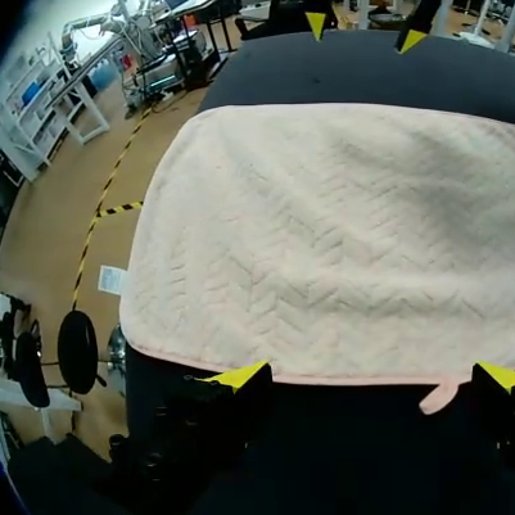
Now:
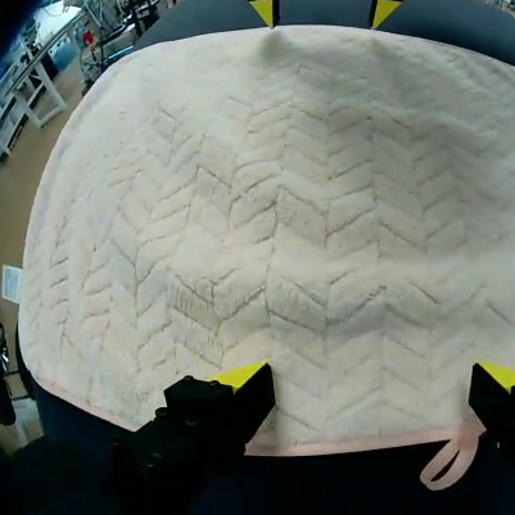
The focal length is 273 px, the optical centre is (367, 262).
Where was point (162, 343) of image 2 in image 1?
[269, 320]
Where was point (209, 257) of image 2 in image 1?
[303, 271]
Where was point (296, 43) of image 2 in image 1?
[344, 123]
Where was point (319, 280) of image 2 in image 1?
[365, 285]
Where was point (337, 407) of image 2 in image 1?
[372, 356]
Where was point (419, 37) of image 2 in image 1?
[433, 110]
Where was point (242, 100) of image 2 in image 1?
[312, 171]
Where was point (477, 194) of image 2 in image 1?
[463, 235]
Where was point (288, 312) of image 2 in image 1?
[350, 302]
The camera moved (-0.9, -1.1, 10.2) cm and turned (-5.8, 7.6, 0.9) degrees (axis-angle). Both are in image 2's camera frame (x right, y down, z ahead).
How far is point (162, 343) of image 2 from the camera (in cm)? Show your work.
Same point in image 1: (269, 320)
Lens distortion: too large to triangulate
Depth by eye ≈ 9.7 cm
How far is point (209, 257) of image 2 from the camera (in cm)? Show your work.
Same point in image 1: (303, 271)
Lens distortion: too large to triangulate
Depth by eye ≈ 11.3 cm
